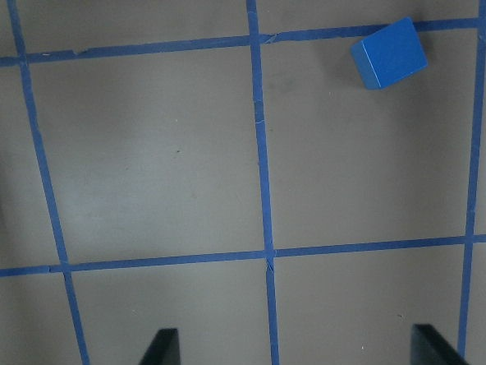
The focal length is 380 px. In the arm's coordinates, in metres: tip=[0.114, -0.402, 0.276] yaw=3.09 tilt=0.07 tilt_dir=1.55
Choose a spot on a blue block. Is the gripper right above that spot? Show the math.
Blue block: pixel (387, 57)
Spot straight below the gripper: (274, 202)
Error right in the picture ≈ 0.105 m
Error up in the picture ≈ 0.147 m
Picture right, in the arm's axes = (cos(yaw), sin(yaw)) = (cos(3.09), sin(3.09)) = (-0.999, 0.052)
Picture up, in the arm's axes = (-sin(yaw), cos(yaw)) = (-0.052, -0.999)
Move = error right · picture right + error up · picture up = 0.105 · (-0.999, 0.052) + 0.147 · (-0.052, -0.999) = (-0.113, -0.141) m
Goal = tip + move = (0.114, -0.402) + (-0.113, -0.141) = (0.001, -0.543) m
Length of the move = √((-0.113)² + (-0.141)²) = 0.181 m
Lined up (within 0.02 m)? 0.181 ≥ 0.02, so no
